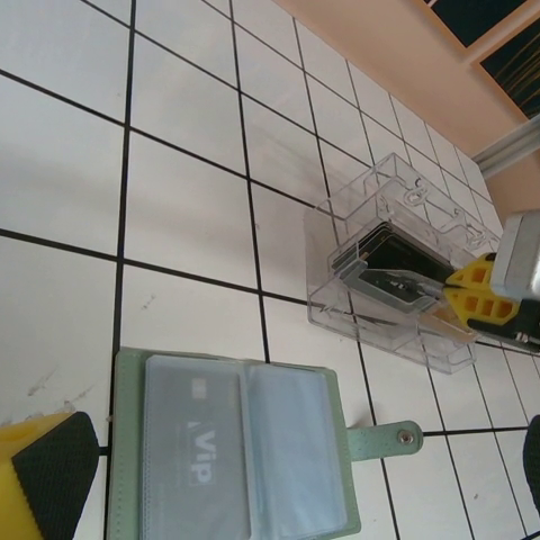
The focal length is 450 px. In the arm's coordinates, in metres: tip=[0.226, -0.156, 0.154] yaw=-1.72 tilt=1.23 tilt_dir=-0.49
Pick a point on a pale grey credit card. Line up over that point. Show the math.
Pale grey credit card: pixel (195, 500)
Going straight down, the gripper lands at: (60, 507)
Offset right in the image ≈ 0.057 m
Offset up in the image ≈ 0.009 m
Image right, in the arm's axes = (cos(yaw), sin(yaw)) = (cos(-1.72), sin(-1.72)) = (-0.149, -0.989)
Image up, in the arm's axes = (-sin(yaw), cos(yaw)) = (0.989, -0.149)
Move = offset right · image right + offset up · image up = 0.057 · (-0.149, -0.989) + 0.009 · (0.989, -0.149) = (0.000, -0.058) m
Target = tip + move = (0.226, -0.156) + (0.000, -0.058) = (0.226, -0.214) m
Distance to move = √(0.000² + (-0.058)²) = 0.058 m
Lined up before the move (within 0.02 m)? 0.058 ≥ 0.02, so no
